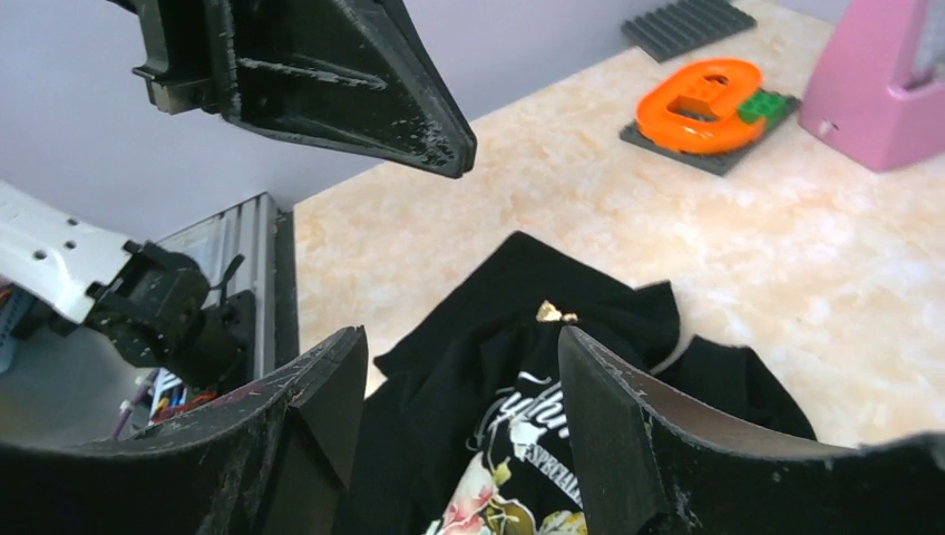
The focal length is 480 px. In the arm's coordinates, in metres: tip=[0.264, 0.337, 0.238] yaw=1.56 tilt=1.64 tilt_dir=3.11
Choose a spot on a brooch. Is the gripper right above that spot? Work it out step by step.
Brooch: at (552, 313)
Spot straight below the gripper: (554, 518)
Offset right in the picture: about 0.015 m
Offset up in the picture: about 0.156 m
Picture right, in the arm's axes = (cos(yaw), sin(yaw)) = (cos(1.56), sin(1.56)) = (0.011, 1.000)
Picture up, in the arm's axes = (-sin(yaw), cos(yaw)) = (-1.000, 0.011)
Move = offset right * picture right + offset up * picture up = 0.015 * (0.011, 1.000) + 0.156 * (-1.000, 0.011) = (-0.156, 0.017) m
Target = tip + move = (0.264, 0.337) + (-0.156, 0.017) = (0.108, 0.354) m
Distance to move = sqrt((-0.156)^2 + 0.017^2) = 0.157 m
Lined up (within 0.02 m)? 0.157 >= 0.02, so no
